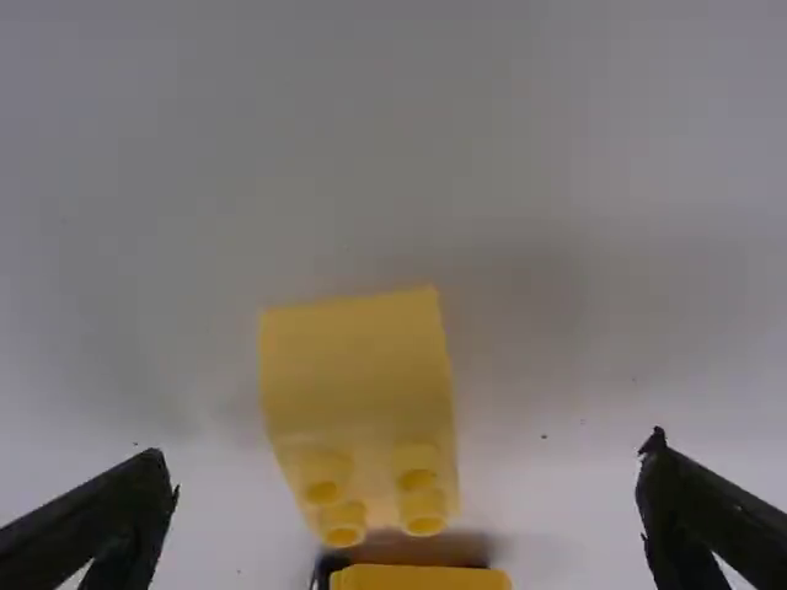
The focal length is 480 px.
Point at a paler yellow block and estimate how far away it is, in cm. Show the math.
Position in the image: (359, 398)
Opposite edges: (268, 433), (451, 407)
Size in the image = √((451 − 268)² + (433 − 407)²) = 185 px
True size ≈ 3.2 cm
Depth = focal length × true size / size in the image = 480 × 3.2 / 185 = 8.3 cm
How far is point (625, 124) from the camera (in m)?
0.072
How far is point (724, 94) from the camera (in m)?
0.071
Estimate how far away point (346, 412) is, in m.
0.081
